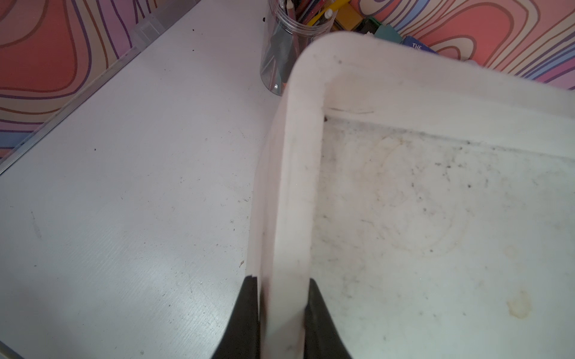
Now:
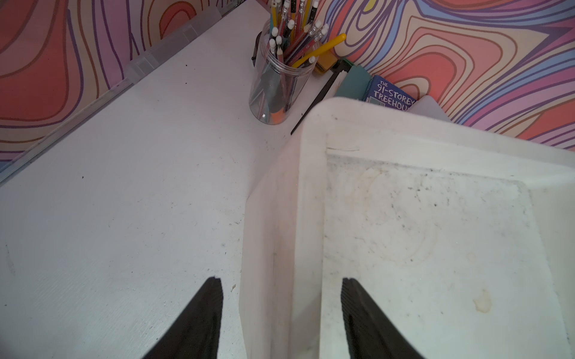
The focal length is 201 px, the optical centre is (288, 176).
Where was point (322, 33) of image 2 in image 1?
out of view
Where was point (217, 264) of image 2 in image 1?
[226, 240]
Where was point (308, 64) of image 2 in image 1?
[324, 20]
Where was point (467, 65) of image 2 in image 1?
[530, 17]
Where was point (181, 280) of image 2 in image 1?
[190, 252]
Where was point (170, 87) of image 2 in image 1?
[177, 54]
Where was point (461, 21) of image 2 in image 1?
out of view
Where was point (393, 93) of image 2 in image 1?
hidden
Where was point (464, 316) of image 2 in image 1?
[493, 319]
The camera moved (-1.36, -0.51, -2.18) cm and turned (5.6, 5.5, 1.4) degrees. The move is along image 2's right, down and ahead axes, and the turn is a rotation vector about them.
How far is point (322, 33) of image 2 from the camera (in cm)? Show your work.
In image 1: out of view, so can't triangulate
Depth by eye ≈ 26.5 cm
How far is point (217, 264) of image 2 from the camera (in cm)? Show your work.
In image 1: (226, 240)
Lens distortion: small
Without the rotation = (226, 240) rotated by (-5.6, -5.5, -1.4) degrees = (203, 267)
Disparity in x = 203 − 217 = -14 px
Pixels from centre = 203 − 288 = -85 px
Depth = (focal length × move right − pixels from centre × move ahead) / disparity = (201 × (-1.36) − (-85) × (-2.18)) / (-14) = (-273.36 − 185.3) / (-14) = -458.66 / (-14) = 32.8 cm
